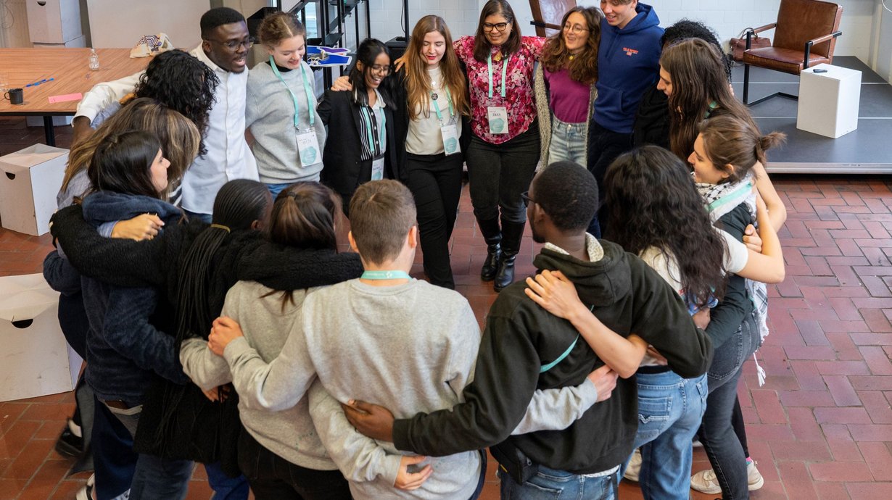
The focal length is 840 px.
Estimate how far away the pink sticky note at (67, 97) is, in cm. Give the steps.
Edge pixels: (48, 99), (82, 96)
True size: about 22.7 cm
Size in the image = sqrt((82 - 48)^2 + (99 - 96)^2) = 34 px
Distance from the camera = focal length * true size / size in the image = 840 * 22.7 / 34 = 560.8 cm
